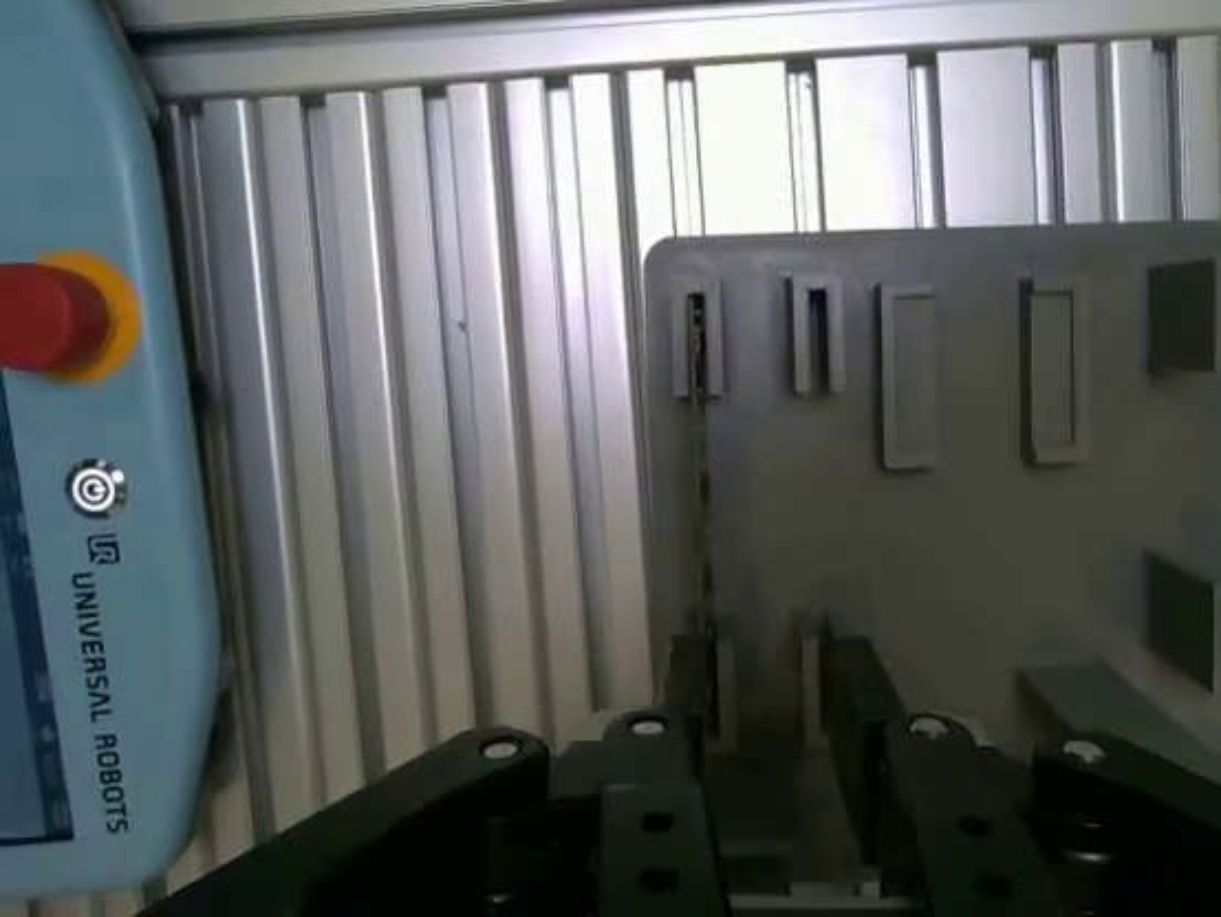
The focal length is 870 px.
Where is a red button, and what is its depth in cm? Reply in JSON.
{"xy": [56, 320], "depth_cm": 22.6}
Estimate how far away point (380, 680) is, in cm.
29.3
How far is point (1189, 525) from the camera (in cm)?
28.2
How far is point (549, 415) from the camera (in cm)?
28.9
